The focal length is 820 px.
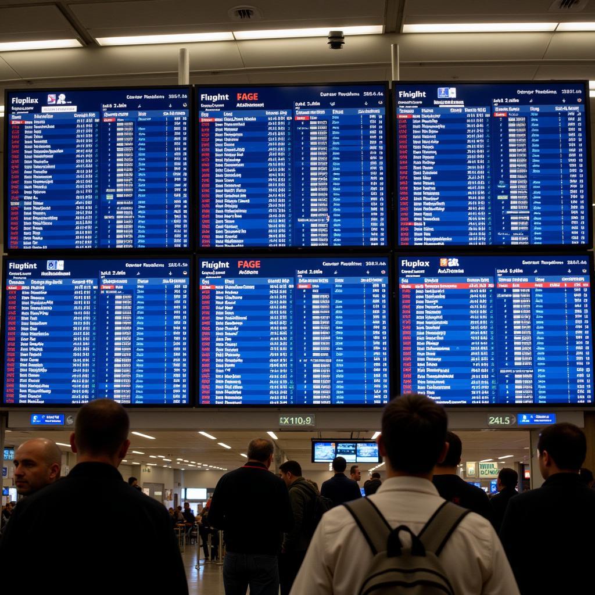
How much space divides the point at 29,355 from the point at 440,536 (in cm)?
457

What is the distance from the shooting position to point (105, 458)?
7.89ft

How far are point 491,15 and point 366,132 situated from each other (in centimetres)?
194

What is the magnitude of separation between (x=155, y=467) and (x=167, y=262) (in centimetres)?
4835

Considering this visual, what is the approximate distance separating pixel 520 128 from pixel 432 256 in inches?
44.5

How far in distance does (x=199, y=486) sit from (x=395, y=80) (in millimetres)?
57061

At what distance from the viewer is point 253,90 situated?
19.7 ft

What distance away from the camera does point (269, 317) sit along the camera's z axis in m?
5.76

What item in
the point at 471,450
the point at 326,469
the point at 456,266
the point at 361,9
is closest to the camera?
the point at 456,266

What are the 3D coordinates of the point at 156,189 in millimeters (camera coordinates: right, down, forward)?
(-1020, -784, 5930)

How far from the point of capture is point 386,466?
1.96 meters

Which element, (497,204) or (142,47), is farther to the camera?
(142,47)

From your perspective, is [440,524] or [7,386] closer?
[440,524]

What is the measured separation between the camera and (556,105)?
5.91 metres

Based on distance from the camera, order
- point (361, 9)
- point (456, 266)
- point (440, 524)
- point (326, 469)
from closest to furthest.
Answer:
point (440, 524), point (456, 266), point (361, 9), point (326, 469)

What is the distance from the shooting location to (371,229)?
581 centimetres

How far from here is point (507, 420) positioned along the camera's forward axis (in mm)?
5590

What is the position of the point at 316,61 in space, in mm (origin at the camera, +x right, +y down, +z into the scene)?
(182, -2265, 7875)

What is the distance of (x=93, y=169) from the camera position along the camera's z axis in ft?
19.7

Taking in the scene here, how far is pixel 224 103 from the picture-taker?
19.7ft

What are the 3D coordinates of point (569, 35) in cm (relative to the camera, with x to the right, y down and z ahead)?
(244, -236, 736)

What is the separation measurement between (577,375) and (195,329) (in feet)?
8.74

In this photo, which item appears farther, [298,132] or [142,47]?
[142,47]
